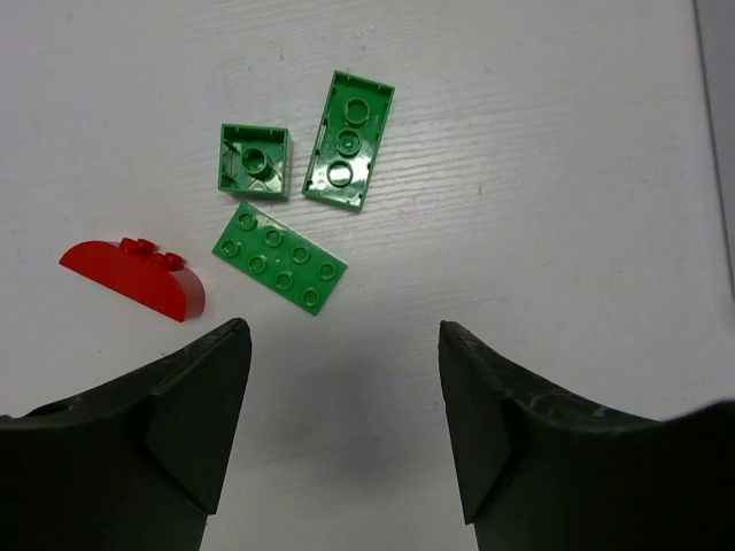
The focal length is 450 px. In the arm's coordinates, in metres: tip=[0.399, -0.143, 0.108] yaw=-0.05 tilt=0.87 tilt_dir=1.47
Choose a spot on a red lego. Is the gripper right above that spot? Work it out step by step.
Red lego: pixel (154, 278)
Going straight down, the gripper lands at: (340, 308)
Gap right in the picture ≈ -0.088 m
Gap up in the picture ≈ 0.017 m
Picture right, in the arm's axes = (cos(yaw), sin(yaw)) = (cos(-0.05), sin(-0.05)) = (0.999, -0.050)
Picture up, in the arm's axes = (-sin(yaw), cos(yaw)) = (0.050, 0.999)
Move = gap right × picture right + gap up × picture up = -0.088 × (0.999, -0.050) + 0.017 × (0.050, 0.999) = (-0.087, 0.021) m
New position = tip + move = (0.399, -0.143) + (-0.087, 0.021) = (0.312, -0.122) m
Length of the move = √((-0.087)² + 0.021²) = 0.089 m
Lined up (within 0.02 m)? 0.089 ≥ 0.02, so no
